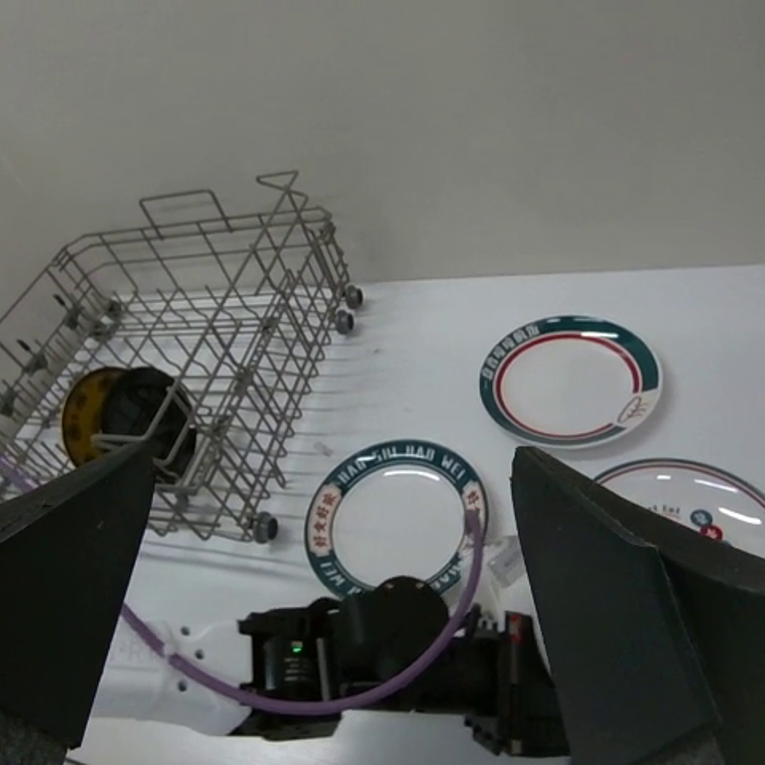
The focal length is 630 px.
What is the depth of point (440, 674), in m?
0.441
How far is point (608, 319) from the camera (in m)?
0.774
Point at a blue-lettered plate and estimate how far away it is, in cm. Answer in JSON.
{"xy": [568, 381], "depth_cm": 72.5}
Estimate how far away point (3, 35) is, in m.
0.773
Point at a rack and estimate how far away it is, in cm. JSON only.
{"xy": [188, 278], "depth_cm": 103.9}
